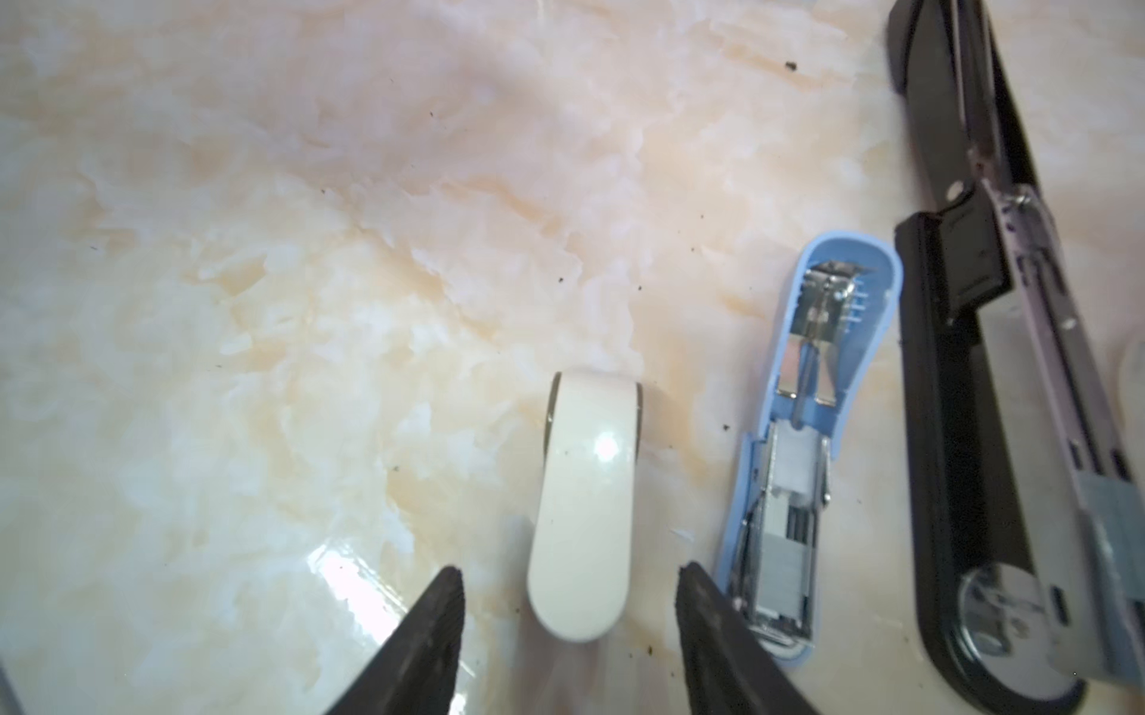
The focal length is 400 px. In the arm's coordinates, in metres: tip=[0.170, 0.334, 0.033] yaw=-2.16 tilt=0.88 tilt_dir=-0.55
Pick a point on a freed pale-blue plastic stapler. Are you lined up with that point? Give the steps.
Freed pale-blue plastic stapler: pixel (844, 284)
Spot straight below the gripper: (564, 586)
Gap right in the picture ≈ 0.081 m
Gap up in the picture ≈ 0.072 m
Picture right, in the arm's axes = (cos(yaw), sin(yaw)) = (cos(-2.16), sin(-2.16)) = (-0.556, -0.831)
Picture up, in the arm's axes = (-sin(yaw), cos(yaw)) = (0.831, -0.556)
Move = gap right * picture right + gap up * picture up = 0.081 * (-0.556, -0.831) + 0.072 * (0.831, -0.556) = (0.015, -0.107) m
Target = tip + move = (0.170, 0.334) + (0.015, -0.107) = (0.185, 0.227) m
Length of the move = sqrt(0.015^2 + (-0.107)^2) = 0.108 m
Lined up (within 0.02 m)? 0.108 >= 0.02, so no
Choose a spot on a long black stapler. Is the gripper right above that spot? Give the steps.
Long black stapler: pixel (1027, 507)
Spot straight below the gripper: (564, 586)
Gap right in the picture ≈ 0.120 m
Gap up in the picture ≈ 0.017 m
Picture right, in the arm's axes = (cos(yaw), sin(yaw)) = (cos(-2.16), sin(-2.16)) = (-0.556, -0.831)
Picture up, in the arm's axes = (-sin(yaw), cos(yaw)) = (0.831, -0.556)
Move = gap right * picture right + gap up * picture up = 0.120 * (-0.556, -0.831) + 0.017 * (0.831, -0.556) = (-0.053, -0.109) m
Target = tip + move = (0.170, 0.334) + (-0.053, -0.109) = (0.117, 0.225) m
Length of the move = sqrt((-0.053)^2 + (-0.109)^2) = 0.121 m
Lined up (within 0.02 m)? 0.121 >= 0.02, so no
